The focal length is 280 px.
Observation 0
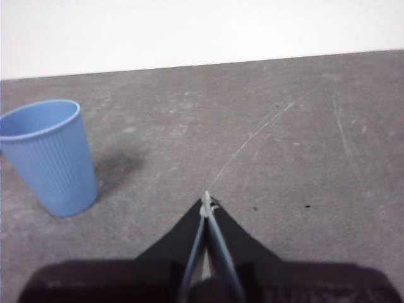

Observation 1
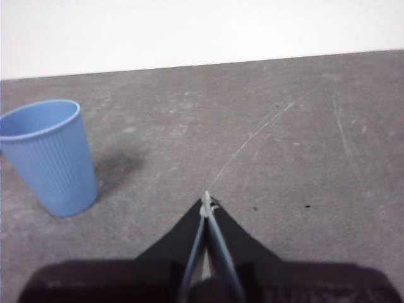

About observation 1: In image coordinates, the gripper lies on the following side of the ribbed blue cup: right.
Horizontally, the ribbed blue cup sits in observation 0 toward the left.
